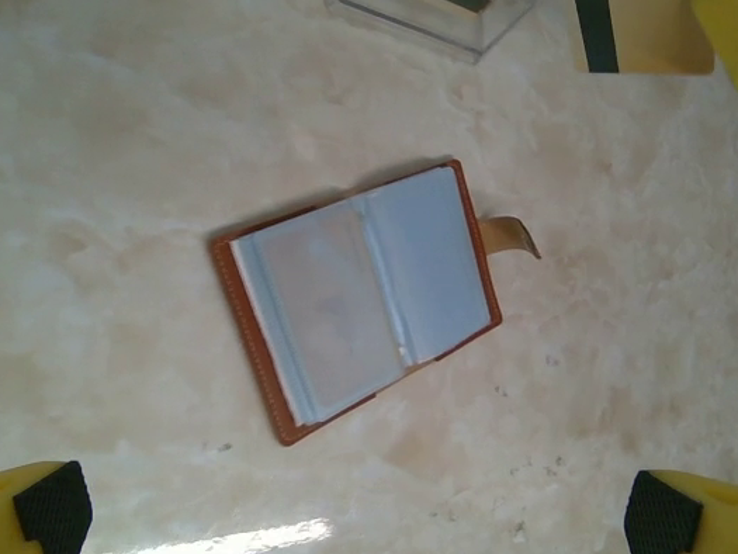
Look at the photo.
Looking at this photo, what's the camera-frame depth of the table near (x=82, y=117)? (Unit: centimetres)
21.7 cm.
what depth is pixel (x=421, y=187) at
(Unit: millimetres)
301 mm.
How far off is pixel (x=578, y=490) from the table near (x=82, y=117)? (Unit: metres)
0.381 m.
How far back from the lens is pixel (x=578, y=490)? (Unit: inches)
15.4 in.
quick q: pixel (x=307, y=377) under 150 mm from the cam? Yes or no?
No.
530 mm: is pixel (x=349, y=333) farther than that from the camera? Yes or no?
No.
